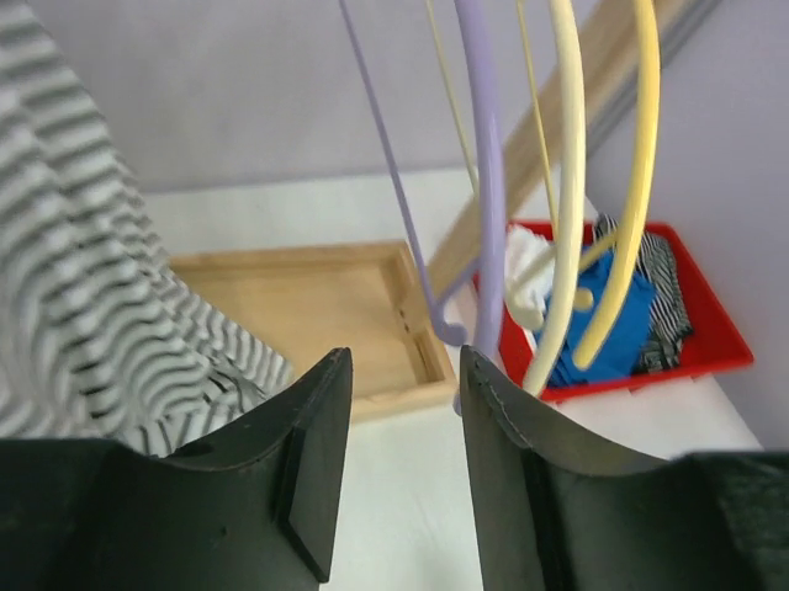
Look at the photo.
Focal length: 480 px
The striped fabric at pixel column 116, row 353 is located 11.9 inches from the end effector's fingertips.
